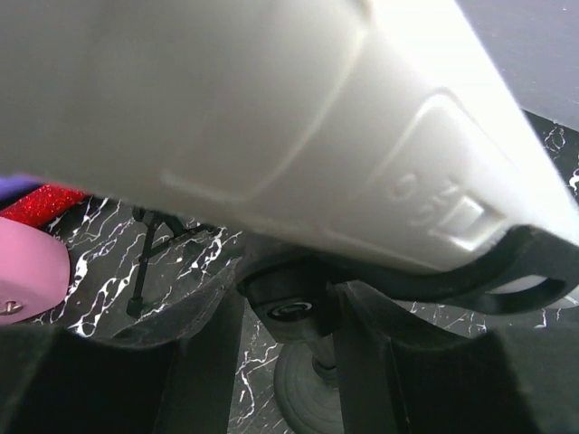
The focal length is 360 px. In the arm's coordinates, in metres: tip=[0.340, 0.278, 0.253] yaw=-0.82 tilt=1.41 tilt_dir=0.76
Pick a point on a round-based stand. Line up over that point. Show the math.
Round-based stand: at (308, 398)
Where the gripper would land: (312, 363)
Offset right in the picture ≈ -0.005 m
Offset up in the picture ≈ -0.031 m
Picture right, in the arm's axes = (cos(yaw), sin(yaw)) = (cos(-0.82), sin(-0.82)) = (0.682, -0.731)
Picture up, in the arm's axes = (-sin(yaw), cos(yaw)) = (0.731, 0.682)
Move = offset right × picture right + offset up × picture up = -0.005 × (0.682, -0.731) + (-0.031) × (0.731, 0.682) = (-0.026, -0.017) m
New position = tip + move = (0.340, 0.278) + (-0.026, -0.017) = (0.314, 0.261) m
Distance to move = √((-0.026)² + (-0.017)²) = 0.031 m
Lined up before the move (within 0.02 m)? 0.031 ≥ 0.02, so no
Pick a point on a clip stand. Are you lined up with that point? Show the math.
Clip stand: at (175, 226)
Where the gripper would land: (312, 363)
Offset right in the picture ≈ -0.160 m
Offset up in the picture ≈ 0.156 m
Picture right, in the arm's axes = (cos(yaw), sin(yaw)) = (cos(-0.82), sin(-0.82)) = (0.682, -0.731)
Picture up, in the arm's axes = (-sin(yaw), cos(yaw)) = (0.731, 0.682)
Move = offset right × picture right + offset up × picture up = -0.160 × (0.682, -0.731) + 0.156 × (0.731, 0.682) = (0.005, 0.223) m
New position = tip + move = (0.340, 0.278) + (0.005, 0.223) = (0.345, 0.501) m
Distance to move = √(0.005² + 0.223²) = 0.223 m
Lined up (within 0.02 m)? 0.223 ≥ 0.02, so no
